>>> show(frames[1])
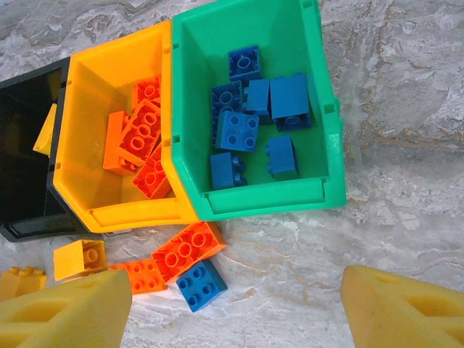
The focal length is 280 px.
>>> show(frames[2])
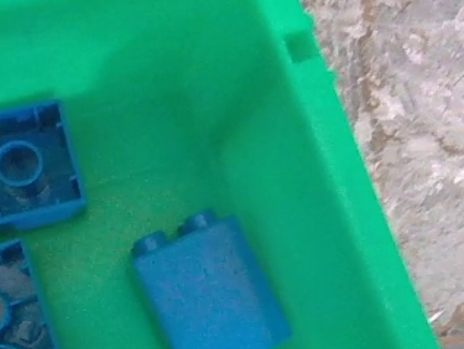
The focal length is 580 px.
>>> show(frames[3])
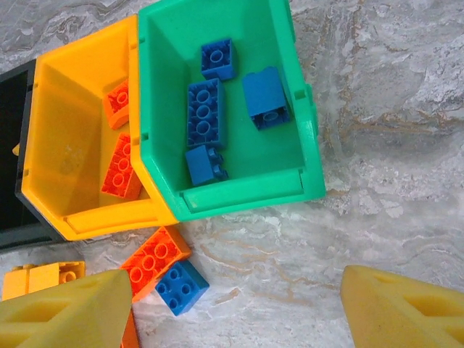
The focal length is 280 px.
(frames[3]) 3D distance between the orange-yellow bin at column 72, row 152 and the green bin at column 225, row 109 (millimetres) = 160
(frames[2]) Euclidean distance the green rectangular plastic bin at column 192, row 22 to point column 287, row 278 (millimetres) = 73
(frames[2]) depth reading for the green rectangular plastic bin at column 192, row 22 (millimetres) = 150
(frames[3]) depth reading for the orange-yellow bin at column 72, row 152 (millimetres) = 284
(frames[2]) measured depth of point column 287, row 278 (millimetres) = 160
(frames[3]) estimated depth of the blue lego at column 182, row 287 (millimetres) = 230
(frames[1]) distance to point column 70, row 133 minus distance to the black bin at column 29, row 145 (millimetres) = -84
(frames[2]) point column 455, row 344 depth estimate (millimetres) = 204
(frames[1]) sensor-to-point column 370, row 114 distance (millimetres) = 251
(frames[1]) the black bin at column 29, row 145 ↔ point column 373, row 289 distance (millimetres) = 406
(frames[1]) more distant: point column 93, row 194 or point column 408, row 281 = point column 93, row 194
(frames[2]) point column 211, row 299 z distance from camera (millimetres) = 155
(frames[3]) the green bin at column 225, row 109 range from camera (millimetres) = 272
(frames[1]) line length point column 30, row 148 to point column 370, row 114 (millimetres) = 390
